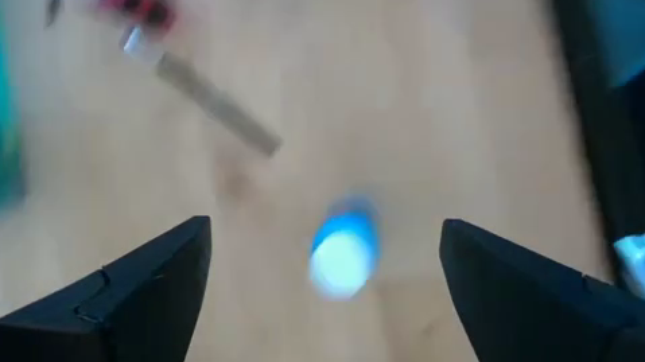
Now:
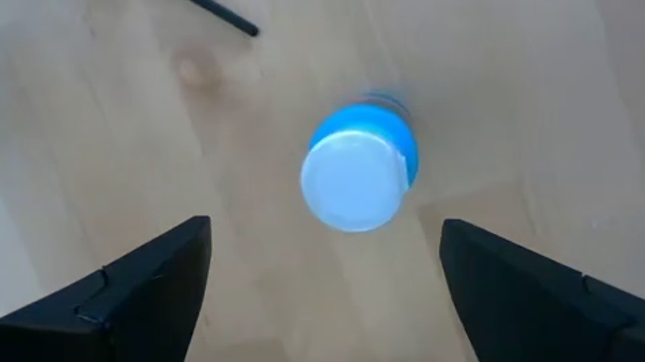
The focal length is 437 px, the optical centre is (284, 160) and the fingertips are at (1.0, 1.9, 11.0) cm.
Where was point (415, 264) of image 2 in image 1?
[369, 328]
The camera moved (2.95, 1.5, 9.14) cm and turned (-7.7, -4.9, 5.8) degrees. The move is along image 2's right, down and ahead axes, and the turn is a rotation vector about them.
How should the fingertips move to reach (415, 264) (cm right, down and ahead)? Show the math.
In image 1: (369, 328)
Lens distortion: small
With the camera's turn undone = (369, 328) rotated by (7.7, 4.9, -5.8) degrees = (418, 255)
Parallax in y = 255 - 264 = -9 px, too small to triangulate
Depth ≈ 21.3 cm
Right of the camera = (x - centre x) × depth / focal length = (415 - 284) × 21.3 / 437 = 6.4 cm
Down from the camera = (y - centre y) × depth / focal length = (264 - 160) × 21.3 / 437 = 5.1 cm
From the fingertips = (right, down, depth) - fingertips = (6.4, 5.1, 21.3) - (1.0, 1.9, 11.0) = (5.4, 3.2, 10.3) cm
Would the fingertips close on that exact spot? no
